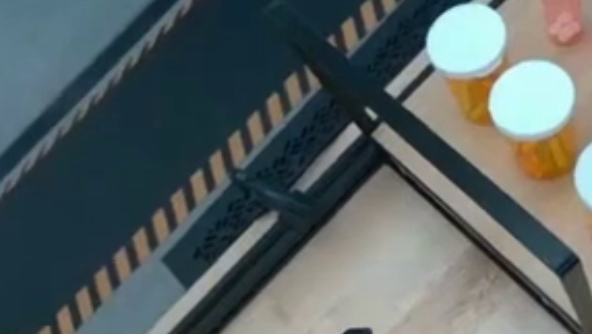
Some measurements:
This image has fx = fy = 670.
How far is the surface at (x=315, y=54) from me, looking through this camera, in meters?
0.328 m
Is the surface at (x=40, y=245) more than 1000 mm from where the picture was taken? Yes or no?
Yes
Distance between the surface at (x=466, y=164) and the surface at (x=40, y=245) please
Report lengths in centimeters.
170.2 cm
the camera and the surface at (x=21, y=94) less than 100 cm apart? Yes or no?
No
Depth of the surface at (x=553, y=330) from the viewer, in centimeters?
39.1 cm
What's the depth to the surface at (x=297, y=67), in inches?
65.5 in
